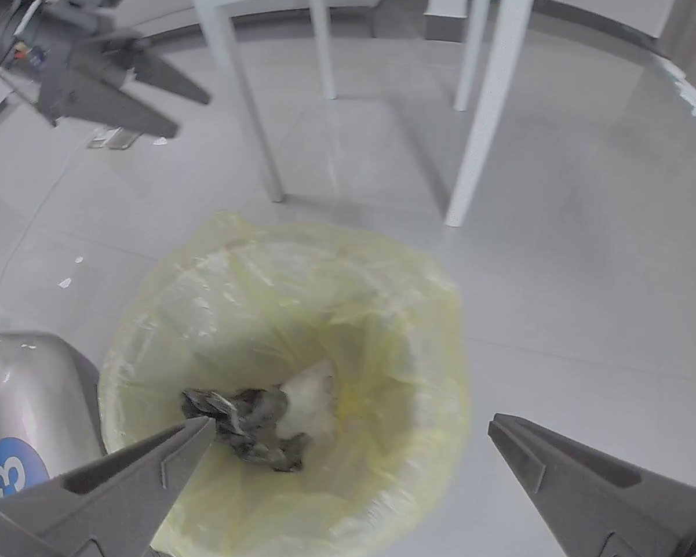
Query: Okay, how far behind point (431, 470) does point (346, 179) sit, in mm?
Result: about 434mm
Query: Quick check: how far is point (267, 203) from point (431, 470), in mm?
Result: about 531mm
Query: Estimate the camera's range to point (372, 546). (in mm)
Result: about 125mm
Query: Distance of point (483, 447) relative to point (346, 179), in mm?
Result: about 509mm
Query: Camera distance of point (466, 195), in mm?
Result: about 433mm
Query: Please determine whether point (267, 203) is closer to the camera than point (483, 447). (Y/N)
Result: N
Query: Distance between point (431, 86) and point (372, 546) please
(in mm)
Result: about 923mm
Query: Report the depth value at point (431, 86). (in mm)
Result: about 723mm
